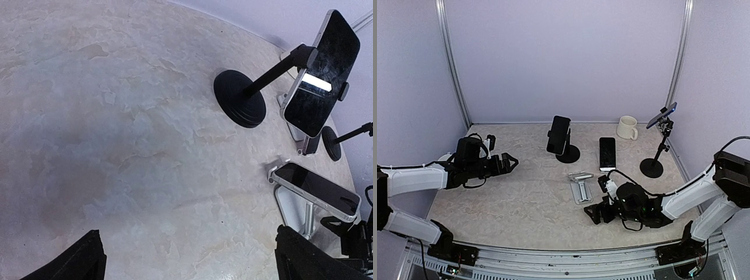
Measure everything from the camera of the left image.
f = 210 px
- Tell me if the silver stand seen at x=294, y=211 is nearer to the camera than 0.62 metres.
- yep
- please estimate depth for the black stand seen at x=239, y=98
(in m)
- about 0.330 metres
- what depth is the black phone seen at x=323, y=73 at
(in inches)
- about 7.1 inches
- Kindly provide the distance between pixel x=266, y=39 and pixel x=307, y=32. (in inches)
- about 7.0 inches
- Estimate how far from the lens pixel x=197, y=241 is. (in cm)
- about 21.6 centimetres
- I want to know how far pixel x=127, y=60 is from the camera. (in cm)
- about 26.4 centimetres
